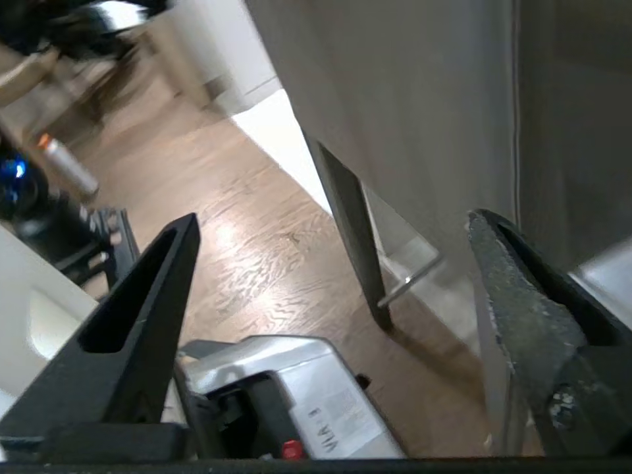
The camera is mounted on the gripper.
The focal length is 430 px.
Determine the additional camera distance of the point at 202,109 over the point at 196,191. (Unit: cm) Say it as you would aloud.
thirty-six centimetres
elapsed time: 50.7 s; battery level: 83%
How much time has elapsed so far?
The elapsed time is 50.7 s.
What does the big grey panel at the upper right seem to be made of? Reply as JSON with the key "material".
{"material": "metal"}
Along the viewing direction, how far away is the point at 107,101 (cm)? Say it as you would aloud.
two hundred twenty-four centimetres
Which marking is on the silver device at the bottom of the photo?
The letters "VLA" are on the silver device.
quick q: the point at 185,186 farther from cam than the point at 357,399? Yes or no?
yes
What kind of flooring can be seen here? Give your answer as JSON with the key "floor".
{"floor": "brown wood-look flooring"}
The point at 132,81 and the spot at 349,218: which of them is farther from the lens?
the point at 132,81
